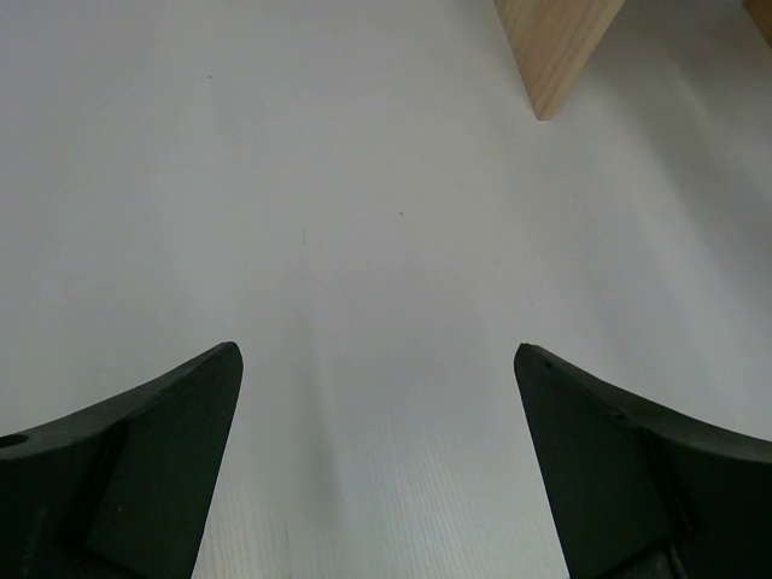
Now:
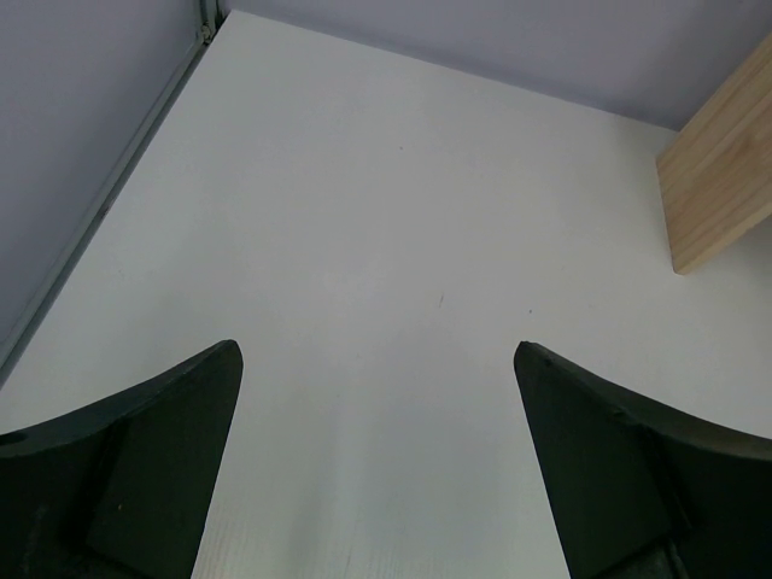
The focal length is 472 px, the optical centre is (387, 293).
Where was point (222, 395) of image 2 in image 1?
on the gripper
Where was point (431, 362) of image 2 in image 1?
[311, 305]
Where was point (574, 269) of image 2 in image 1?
[436, 151]
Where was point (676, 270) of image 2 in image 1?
[539, 117]
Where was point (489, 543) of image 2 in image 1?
[419, 460]
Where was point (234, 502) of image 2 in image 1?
hidden
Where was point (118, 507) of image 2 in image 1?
on the gripper
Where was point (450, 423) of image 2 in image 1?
[349, 361]
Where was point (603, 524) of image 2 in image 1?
on the gripper
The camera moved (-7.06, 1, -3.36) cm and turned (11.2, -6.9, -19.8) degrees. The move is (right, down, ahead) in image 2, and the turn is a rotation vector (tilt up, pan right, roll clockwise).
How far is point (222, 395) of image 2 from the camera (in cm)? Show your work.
In image 1: it moves with the camera, so can't triangulate
Depth by eye ≈ 13.1 cm
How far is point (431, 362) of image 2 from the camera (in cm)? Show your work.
In image 1: (311, 305)
Lens distortion: small
Without the rotation = (311, 305) rotated by (-11.2, 6.9, 19.8) degrees = (351, 379)
Disparity in x = 351 - 431 = -80 px
Pixels from centre = 351 - 387 = -36 px
Depth = (focal length × move right - pixels from centre × move ahead) / disparity = (472 × (-7.06) - (-36) × (-3.36)) / (-80) = (-3332.32 - 120.96) / (-80) = -3453.28 / (-80) = 43.2 cm
